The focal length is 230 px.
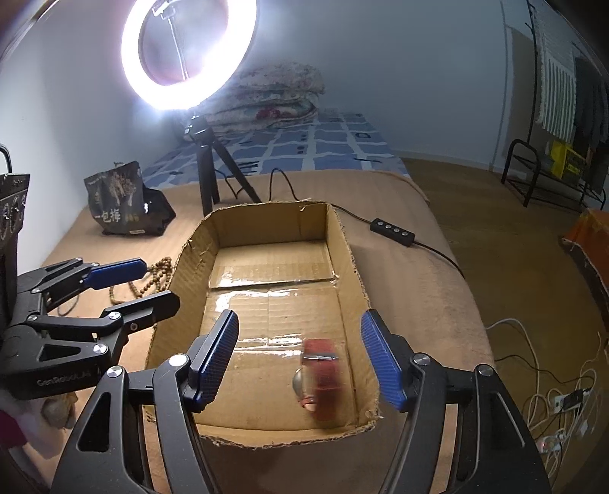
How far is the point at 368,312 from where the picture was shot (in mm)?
110

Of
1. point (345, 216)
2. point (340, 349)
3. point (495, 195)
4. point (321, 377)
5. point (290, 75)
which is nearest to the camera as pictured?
point (321, 377)

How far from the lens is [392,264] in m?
0.287

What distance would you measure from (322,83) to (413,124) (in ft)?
2.672

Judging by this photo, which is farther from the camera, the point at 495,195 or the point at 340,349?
the point at 495,195

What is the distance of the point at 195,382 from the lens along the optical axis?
0.216ft

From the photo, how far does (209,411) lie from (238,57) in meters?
0.381

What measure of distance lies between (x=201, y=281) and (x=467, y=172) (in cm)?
179.3

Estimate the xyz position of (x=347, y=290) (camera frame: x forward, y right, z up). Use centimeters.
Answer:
(22.1, 4.7, -3.6)

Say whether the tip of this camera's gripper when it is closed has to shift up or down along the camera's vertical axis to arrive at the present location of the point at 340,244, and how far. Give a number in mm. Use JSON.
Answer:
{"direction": "up", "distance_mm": 45}

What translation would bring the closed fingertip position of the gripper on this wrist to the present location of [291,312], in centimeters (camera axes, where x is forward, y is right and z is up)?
(11.2, -0.9, -2.7)

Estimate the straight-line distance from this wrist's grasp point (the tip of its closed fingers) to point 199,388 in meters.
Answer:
0.074

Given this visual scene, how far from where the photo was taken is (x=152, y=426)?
0.147m

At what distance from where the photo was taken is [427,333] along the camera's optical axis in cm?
21.0

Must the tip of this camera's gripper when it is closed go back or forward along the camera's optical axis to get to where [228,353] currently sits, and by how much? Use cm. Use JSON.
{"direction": "back", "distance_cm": 3.4}

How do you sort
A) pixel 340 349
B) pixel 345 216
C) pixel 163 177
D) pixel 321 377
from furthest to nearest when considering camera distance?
1. pixel 163 177
2. pixel 345 216
3. pixel 340 349
4. pixel 321 377

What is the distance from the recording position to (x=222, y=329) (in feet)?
0.317

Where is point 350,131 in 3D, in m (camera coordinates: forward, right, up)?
(0.877, 0.215, 0.511)

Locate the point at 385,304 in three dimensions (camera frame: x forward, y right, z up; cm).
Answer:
(24.4, 9.5, -5.7)

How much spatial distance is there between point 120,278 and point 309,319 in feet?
0.601

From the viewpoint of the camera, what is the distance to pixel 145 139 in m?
0.801

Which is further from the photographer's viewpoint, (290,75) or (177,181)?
(290,75)

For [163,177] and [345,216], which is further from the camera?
[163,177]

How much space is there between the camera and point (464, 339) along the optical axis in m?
0.196

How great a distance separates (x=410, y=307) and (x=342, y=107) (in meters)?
1.450

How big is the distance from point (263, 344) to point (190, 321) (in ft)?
0.264

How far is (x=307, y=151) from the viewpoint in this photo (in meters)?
0.683
